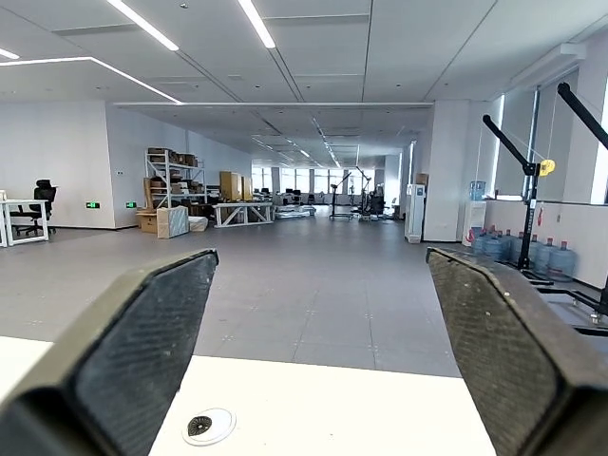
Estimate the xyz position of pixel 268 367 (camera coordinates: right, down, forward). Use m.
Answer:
(-0.074, 0.193, 0.440)

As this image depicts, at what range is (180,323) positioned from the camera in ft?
0.251

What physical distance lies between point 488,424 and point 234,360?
1.465 feet

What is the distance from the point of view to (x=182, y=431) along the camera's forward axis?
323 millimetres

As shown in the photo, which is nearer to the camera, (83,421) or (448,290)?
(83,421)

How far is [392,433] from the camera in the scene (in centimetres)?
32.9

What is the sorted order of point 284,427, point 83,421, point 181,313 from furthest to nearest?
point 284,427 → point 181,313 → point 83,421

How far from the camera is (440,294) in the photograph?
0.303ft

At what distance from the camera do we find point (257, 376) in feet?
1.377

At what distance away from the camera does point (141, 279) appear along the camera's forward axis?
0.066 meters

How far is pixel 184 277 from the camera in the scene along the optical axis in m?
0.079

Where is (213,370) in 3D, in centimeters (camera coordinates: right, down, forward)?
(-15.5, 19.3, 43.2)

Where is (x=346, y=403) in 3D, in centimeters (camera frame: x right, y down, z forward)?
(3.8, 21.1, 37.5)

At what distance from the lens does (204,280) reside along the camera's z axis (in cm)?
9.0

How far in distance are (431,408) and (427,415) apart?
1.5 centimetres

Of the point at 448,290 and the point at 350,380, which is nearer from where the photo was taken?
the point at 448,290

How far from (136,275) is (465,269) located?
0.273ft

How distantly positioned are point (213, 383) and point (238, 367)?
44 mm

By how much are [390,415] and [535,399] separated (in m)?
0.359

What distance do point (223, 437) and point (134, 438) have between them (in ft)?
1.052

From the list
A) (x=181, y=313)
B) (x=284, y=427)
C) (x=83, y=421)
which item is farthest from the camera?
(x=284, y=427)

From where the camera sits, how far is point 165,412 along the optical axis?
0.069 m
